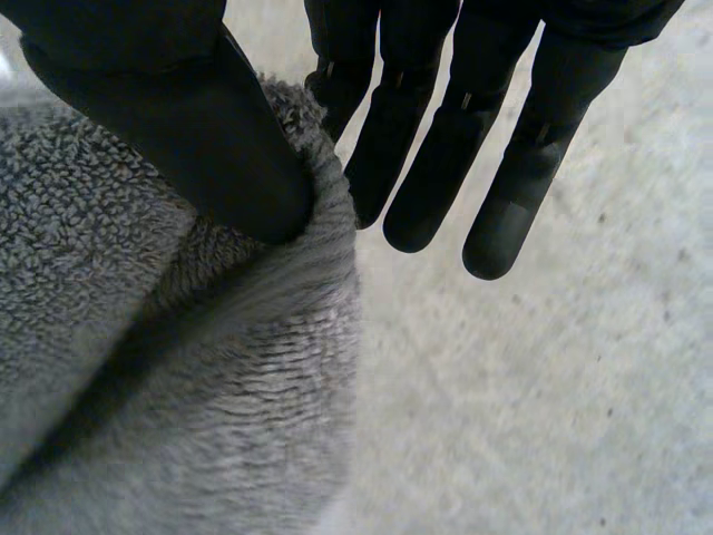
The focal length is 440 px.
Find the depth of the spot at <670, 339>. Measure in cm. 55.0 cm.
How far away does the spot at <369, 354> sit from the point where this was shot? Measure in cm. 57.8 cm.
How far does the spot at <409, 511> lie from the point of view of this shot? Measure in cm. 55.9 cm.
